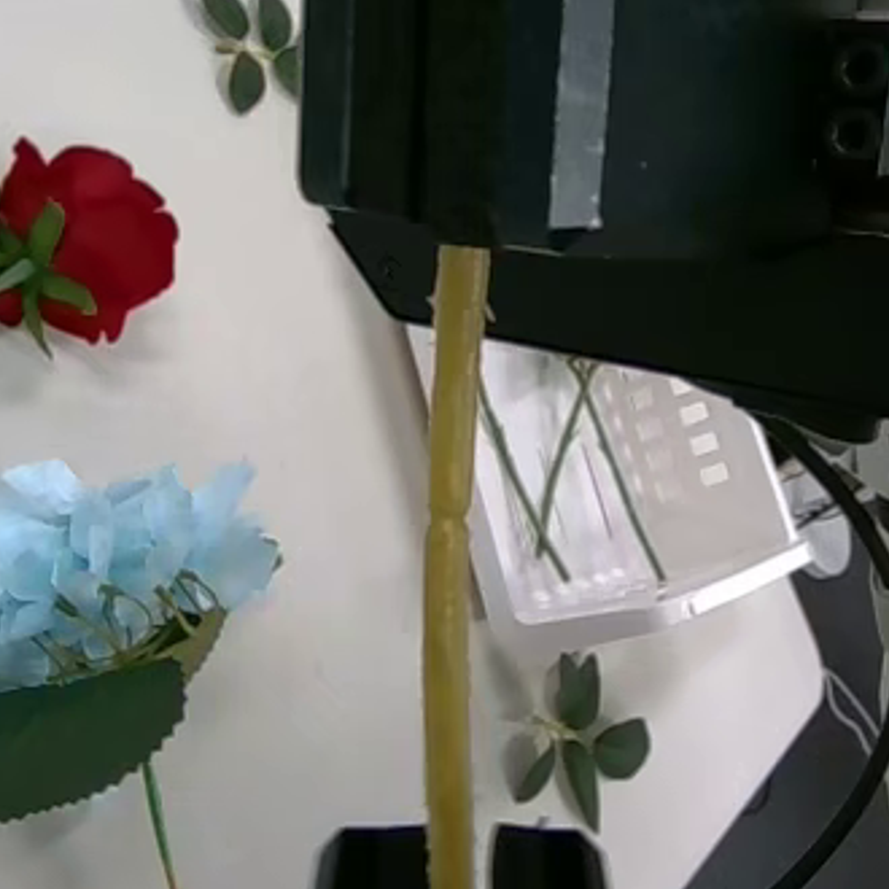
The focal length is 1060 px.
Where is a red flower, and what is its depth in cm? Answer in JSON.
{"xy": [117, 238], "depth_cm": 47.0}
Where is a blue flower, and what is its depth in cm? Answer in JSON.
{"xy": [41, 567], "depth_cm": 37.1}
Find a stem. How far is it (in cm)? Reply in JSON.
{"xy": [162, 849], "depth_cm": 44.2}
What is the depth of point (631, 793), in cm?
71.6
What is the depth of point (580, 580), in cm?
73.8
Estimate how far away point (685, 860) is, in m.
0.736
